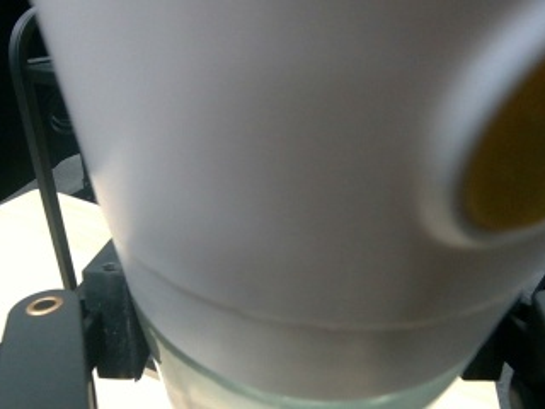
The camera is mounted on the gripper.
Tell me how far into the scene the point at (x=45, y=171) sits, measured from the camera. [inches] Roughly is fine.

13in

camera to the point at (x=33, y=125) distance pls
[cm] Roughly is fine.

30cm

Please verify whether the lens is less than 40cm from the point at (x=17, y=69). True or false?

true

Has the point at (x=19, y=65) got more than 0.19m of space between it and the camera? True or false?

true

